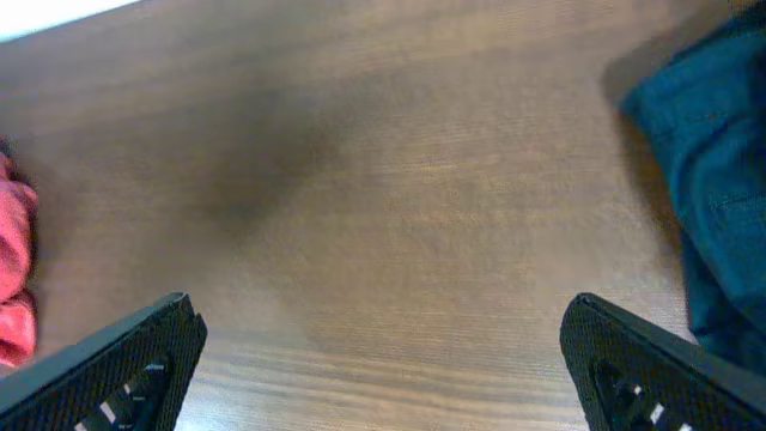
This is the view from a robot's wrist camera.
Q: Should the hand be moved left or right to match up with the navy garment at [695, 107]?
A: Right.
Q: The navy garment: does the gripper go up or down in its camera picture to point straight at it?
A: Up.
Q: How much approach distance remains between the fingertips and the navy garment?
A: Approximately 6.3 in.
